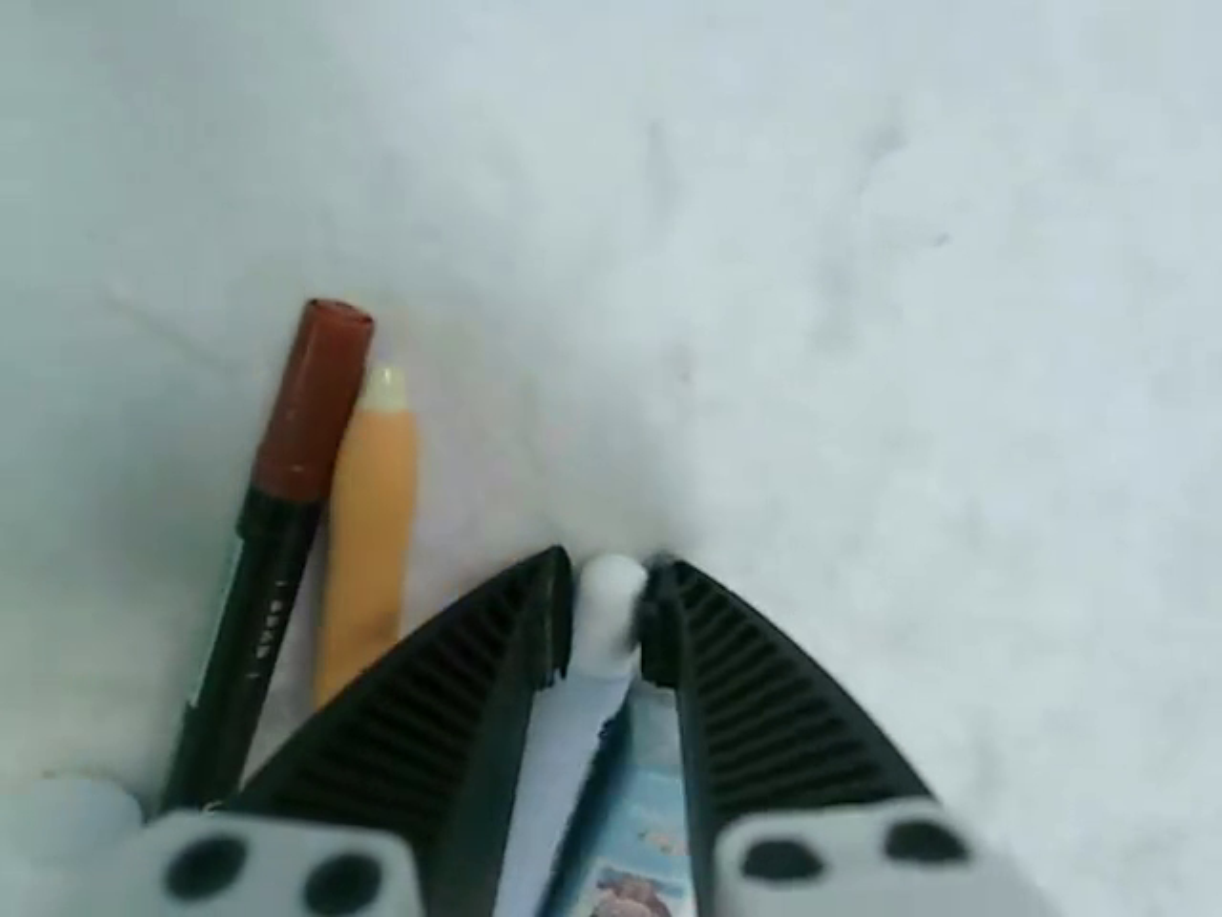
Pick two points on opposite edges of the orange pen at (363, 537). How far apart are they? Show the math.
True span ≈ 1.2 cm
Opposite edges: (328, 534), (410, 542)
Span in pixels = √((410 − 328)² + (542 − 534)²) = 82 px
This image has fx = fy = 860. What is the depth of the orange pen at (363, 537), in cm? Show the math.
Distance = focal length × true span ÷ span in pixels = 860 × 1.2 ÷ 82 = 12.6 cm
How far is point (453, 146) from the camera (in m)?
0.114
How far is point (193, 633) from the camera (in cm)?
13.6
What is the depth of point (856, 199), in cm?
12.1
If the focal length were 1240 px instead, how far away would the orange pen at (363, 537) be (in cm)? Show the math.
Distance = focal length × true span ÷ span in pixels = 1240 × 1.2 ÷ 82 = 18.1 cm
